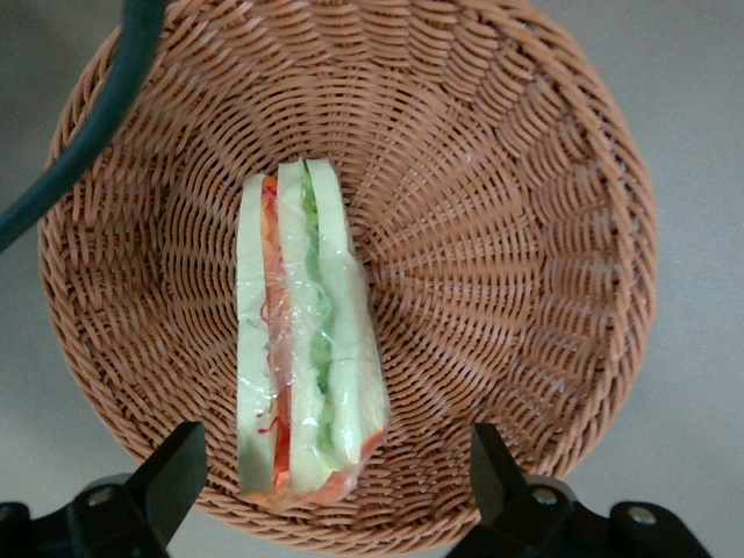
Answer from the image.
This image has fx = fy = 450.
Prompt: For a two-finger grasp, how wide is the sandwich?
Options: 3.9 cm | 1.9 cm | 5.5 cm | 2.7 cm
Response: 5.5 cm

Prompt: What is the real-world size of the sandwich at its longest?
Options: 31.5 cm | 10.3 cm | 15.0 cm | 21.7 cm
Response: 15.0 cm

